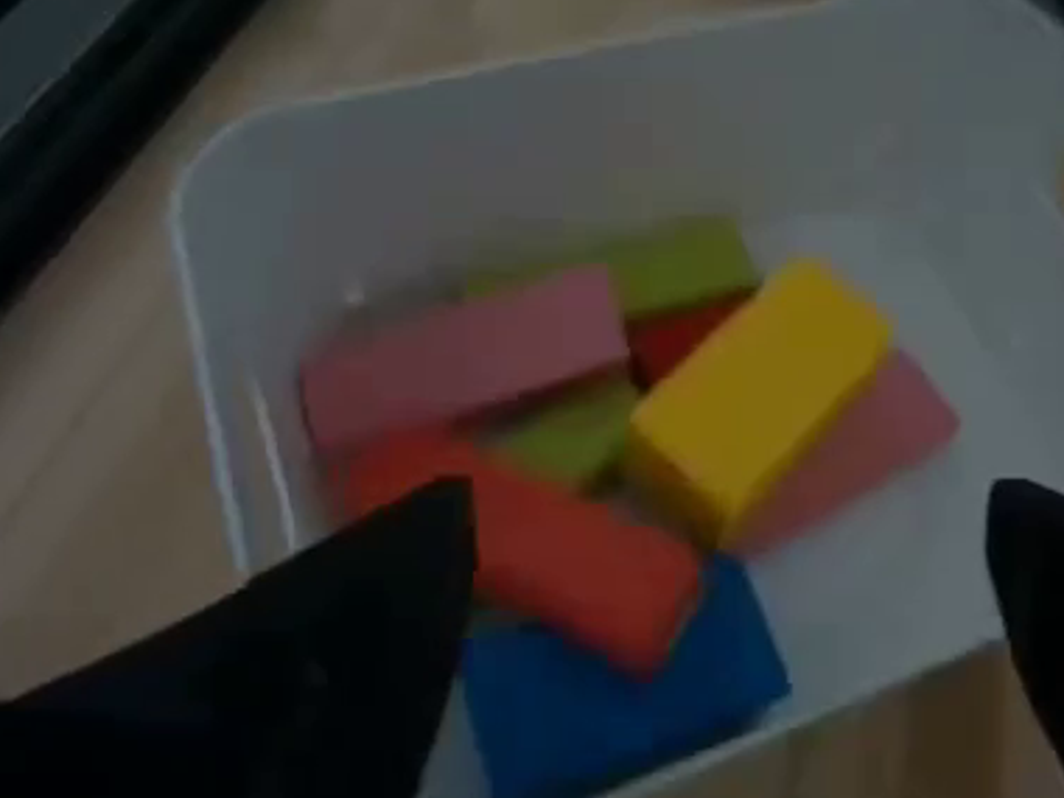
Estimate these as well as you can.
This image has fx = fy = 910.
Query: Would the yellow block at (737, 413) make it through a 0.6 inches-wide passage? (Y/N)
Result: N.
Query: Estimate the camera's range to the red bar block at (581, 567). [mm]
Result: 168 millimeters.
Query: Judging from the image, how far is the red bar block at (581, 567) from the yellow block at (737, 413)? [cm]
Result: 4.2 centimeters.
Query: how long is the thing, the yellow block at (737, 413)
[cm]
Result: 6.1 centimeters.
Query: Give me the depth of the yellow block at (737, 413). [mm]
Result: 179 millimeters.
